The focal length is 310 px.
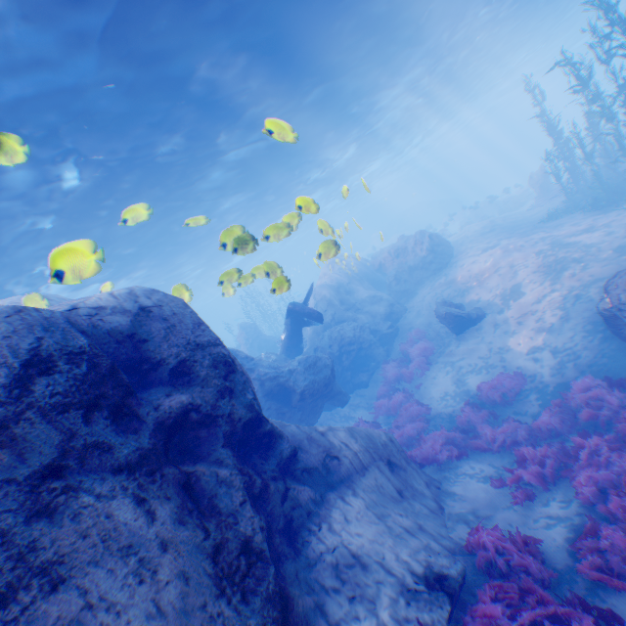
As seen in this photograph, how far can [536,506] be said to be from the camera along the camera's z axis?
6.38 m

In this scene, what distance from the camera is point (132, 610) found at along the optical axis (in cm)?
293

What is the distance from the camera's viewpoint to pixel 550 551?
209 inches

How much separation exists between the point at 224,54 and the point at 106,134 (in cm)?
494

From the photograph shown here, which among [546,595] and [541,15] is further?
[541,15]

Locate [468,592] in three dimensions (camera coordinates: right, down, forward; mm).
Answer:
(2438, 4391, 4922)

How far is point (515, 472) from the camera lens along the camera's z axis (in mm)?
7234

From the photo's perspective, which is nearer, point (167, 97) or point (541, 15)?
point (167, 97)

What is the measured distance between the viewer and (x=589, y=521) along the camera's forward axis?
17.1 ft

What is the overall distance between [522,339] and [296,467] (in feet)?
32.3

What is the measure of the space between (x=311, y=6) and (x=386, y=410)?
51.2 feet

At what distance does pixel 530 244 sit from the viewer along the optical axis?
15.4 meters

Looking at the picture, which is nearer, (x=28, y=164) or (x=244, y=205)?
(x=28, y=164)

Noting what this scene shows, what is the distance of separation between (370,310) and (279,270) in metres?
12.8

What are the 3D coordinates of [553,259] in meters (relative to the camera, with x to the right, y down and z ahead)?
(10.15, -2.25, 13.23)

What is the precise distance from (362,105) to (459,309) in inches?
613

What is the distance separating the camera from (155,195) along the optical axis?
16.4 meters

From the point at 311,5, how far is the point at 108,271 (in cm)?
1994

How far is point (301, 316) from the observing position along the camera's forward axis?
603 inches

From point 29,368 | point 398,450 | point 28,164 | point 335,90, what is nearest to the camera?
point 29,368

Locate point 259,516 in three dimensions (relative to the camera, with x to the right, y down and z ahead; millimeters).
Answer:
(-792, 3029, 4648)

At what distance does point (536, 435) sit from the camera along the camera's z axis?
870 centimetres

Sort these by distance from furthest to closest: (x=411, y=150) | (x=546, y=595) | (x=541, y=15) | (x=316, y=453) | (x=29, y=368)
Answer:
(x=411, y=150) → (x=541, y=15) → (x=316, y=453) → (x=546, y=595) → (x=29, y=368)
